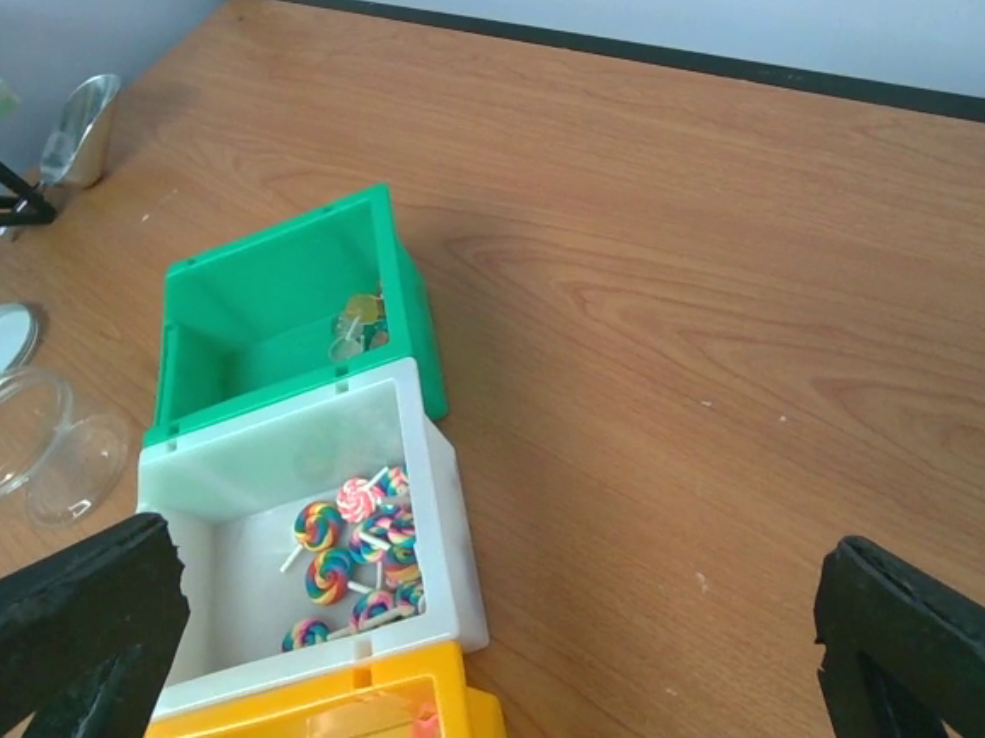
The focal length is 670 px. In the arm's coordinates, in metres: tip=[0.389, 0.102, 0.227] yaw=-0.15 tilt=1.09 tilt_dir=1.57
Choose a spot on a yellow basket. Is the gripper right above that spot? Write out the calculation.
Yellow basket: pixel (412, 694)
Going straight down, the gripper lands at: (658, 716)
Error right in the picture ≈ -0.080 m
Error up in the picture ≈ 0.002 m
Picture right, in the arm's axes = (cos(yaw), sin(yaw)) = (cos(-0.15), sin(-0.15)) = (0.989, -0.149)
Picture up, in the arm's axes = (-sin(yaw), cos(yaw)) = (0.149, 0.989)
Move = error right * picture right + error up * picture up = -0.080 * (0.989, -0.149) + 0.002 * (0.149, 0.989) = (-0.079, 0.014) m
Goal = tip + move = (0.389, 0.102) + (-0.079, 0.014) = (0.310, 0.116) m
Length of the move = sqrt((-0.079)^2 + 0.014^2) = 0.080 m
Lined up (within 0.02 m)? 0.080 >= 0.02, so no
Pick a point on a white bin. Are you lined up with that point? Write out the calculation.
White bin: pixel (230, 483)
Going straight down, the gripper lands at: (658, 716)
Error right in the picture ≈ -0.198 m
Error up in the picture ≈ 0.103 m
Picture right, in the arm's axes = (cos(yaw), sin(yaw)) = (cos(-0.15), sin(-0.15)) = (0.989, -0.149)
Picture up, in the arm's axes = (-sin(yaw), cos(yaw)) = (0.149, 0.989)
Move = error right * picture right + error up * picture up = -0.198 * (0.989, -0.149) + 0.103 * (0.149, 0.989) = (-0.180, 0.131) m
Goal = tip + move = (0.389, 0.102) + (-0.180, 0.131) = (0.209, 0.233) m
Length of the move = sqrt((-0.180)^2 + 0.131^2) = 0.223 m
Lined up (within 0.02 m)? 0.223 >= 0.02, so no
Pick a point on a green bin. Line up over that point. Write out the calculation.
Green bin: pixel (252, 305)
Going straight down, the gripper lands at: (658, 716)
Error right in the picture ≈ -0.216 m
Error up in the picture ≈ 0.221 m
Picture right, in the arm's axes = (cos(yaw), sin(yaw)) = (cos(-0.15), sin(-0.15)) = (0.989, -0.149)
Picture up, in the arm's axes = (-sin(yaw), cos(yaw)) = (0.149, 0.989)
Move = error right * picture right + error up * picture up = -0.216 * (0.989, -0.149) + 0.221 * (0.149, 0.989) = (-0.181, 0.251) m
Goal = tip + move = (0.389, 0.102) + (-0.181, 0.251) = (0.208, 0.353) m
Length of the move = sqrt((-0.181)^2 + 0.251^2) = 0.309 m
Lined up to begin with (within 0.02 m)? 0.309 >= 0.02, so no
